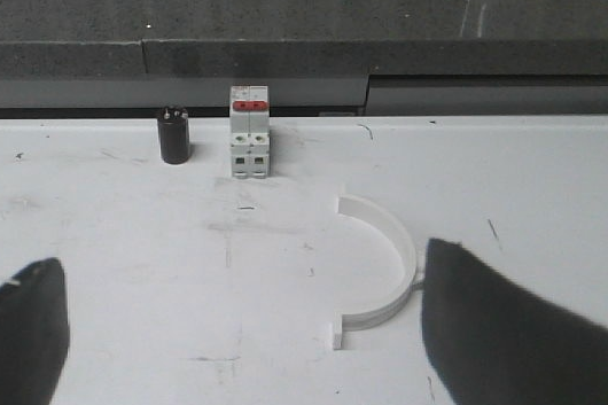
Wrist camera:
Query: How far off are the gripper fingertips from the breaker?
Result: Around 401 millimeters
